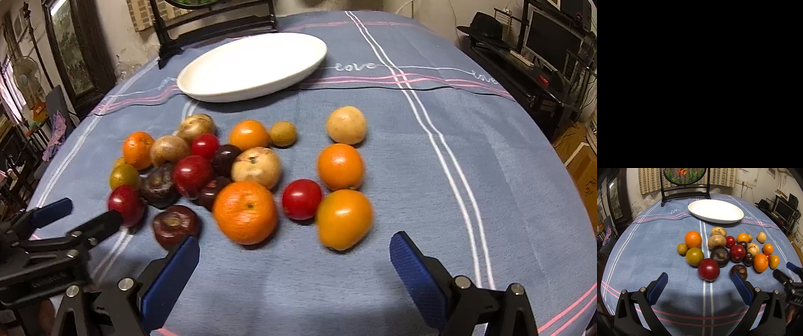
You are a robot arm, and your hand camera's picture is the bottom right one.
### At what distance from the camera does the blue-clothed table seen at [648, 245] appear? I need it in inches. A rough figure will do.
8

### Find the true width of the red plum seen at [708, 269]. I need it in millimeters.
38

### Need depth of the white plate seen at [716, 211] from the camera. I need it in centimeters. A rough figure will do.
34

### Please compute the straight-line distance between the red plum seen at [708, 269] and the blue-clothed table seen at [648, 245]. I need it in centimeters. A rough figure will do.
19

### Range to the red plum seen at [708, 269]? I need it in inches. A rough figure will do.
5

